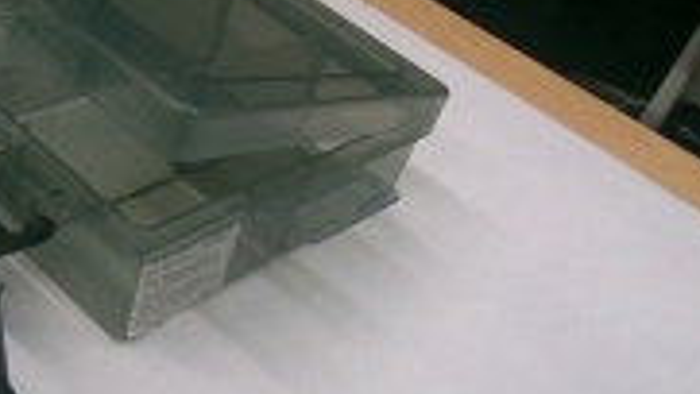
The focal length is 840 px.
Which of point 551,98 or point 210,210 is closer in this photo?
point 210,210

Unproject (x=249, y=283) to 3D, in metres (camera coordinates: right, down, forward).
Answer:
(-0.031, 0.027, 0.253)

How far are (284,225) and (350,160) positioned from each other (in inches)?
1.09

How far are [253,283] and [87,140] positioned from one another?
6.5cm

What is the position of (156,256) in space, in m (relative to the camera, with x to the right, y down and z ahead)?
(-0.047, 0.015, 0.200)

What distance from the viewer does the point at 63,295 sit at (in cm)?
22.5

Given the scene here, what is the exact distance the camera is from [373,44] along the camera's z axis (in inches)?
11.61

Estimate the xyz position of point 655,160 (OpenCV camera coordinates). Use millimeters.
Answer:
(160, -19, 454)

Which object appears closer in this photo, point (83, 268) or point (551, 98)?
point (83, 268)

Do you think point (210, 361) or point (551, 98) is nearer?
point (210, 361)

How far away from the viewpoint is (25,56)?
0.789ft

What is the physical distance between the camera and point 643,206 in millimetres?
369

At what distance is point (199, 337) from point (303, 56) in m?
0.109

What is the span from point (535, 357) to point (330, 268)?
72mm

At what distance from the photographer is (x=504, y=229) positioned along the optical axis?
32.2 centimetres

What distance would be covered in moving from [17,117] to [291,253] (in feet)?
0.320

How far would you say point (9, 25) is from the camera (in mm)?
244

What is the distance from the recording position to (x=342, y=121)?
24.6 centimetres

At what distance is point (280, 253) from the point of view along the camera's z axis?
10.39 inches

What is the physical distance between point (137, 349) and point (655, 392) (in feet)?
0.552

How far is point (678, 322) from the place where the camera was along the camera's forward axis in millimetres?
313
